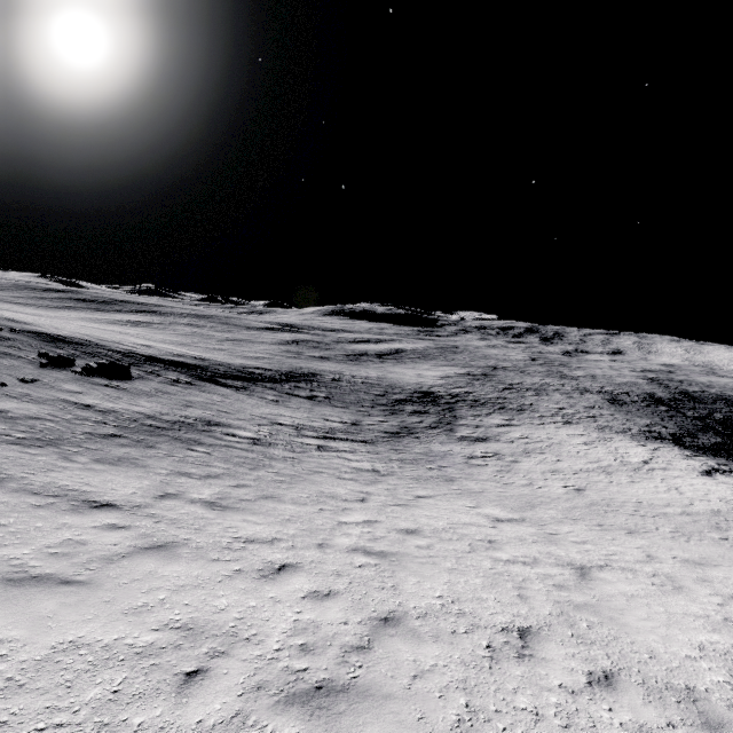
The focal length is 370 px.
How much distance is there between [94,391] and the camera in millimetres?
17719

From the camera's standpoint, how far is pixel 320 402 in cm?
2998

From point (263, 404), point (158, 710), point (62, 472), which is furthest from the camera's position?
point (263, 404)

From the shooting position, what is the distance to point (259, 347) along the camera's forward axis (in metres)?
55.5

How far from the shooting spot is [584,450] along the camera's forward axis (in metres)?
24.9

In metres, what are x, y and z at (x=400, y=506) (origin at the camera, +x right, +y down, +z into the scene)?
(1.10, 4.57, 11.93)

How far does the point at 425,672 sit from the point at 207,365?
32.3m

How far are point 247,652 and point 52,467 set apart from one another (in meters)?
7.51

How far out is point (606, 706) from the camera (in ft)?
14.9

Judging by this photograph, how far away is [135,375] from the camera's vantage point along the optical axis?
23109 mm

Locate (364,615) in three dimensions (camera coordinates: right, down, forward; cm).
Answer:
(-3, 380, 559)

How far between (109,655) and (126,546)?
8.68 ft

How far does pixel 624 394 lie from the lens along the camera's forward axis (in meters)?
49.3

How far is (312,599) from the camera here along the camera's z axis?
580cm

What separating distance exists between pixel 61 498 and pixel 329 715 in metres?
6.91

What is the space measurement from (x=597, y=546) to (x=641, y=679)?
6.23 meters

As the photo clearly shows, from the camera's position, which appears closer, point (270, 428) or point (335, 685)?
point (335, 685)

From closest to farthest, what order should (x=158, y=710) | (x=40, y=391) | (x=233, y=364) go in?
(x=158, y=710) < (x=40, y=391) < (x=233, y=364)

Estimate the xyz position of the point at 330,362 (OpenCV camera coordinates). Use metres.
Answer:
(-5.13, -0.57, 52.12)

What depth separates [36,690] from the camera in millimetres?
3387

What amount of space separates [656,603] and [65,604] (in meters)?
10.5

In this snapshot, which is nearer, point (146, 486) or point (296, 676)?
point (296, 676)

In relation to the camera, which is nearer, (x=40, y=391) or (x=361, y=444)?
(x=40, y=391)
